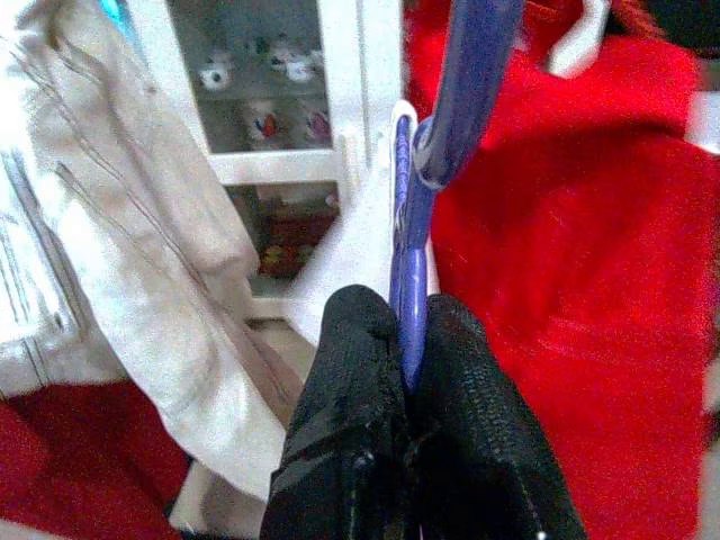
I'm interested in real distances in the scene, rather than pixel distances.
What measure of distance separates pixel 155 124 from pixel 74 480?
0.373m

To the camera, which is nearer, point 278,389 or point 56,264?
point 56,264

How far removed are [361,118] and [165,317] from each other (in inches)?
21.84

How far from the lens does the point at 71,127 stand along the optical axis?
29.3 cm

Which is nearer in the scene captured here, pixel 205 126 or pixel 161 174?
pixel 161 174

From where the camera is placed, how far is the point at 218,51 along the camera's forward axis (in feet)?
2.645

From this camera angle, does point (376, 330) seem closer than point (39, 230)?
Yes

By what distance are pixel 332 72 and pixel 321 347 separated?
737 mm

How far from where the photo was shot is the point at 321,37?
0.714 meters

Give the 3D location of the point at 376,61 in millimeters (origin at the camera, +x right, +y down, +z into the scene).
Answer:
(33, -322, 710)

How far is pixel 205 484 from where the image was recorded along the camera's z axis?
83.8 cm

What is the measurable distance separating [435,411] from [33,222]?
0.988 feet

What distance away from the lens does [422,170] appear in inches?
2.47

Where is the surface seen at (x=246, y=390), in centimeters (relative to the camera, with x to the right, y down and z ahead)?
(-9.4, 10.9, 39.0)

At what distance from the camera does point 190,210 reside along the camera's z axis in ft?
1.405

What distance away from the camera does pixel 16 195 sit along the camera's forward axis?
0.875 ft

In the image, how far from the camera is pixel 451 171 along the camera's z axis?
0.061 meters
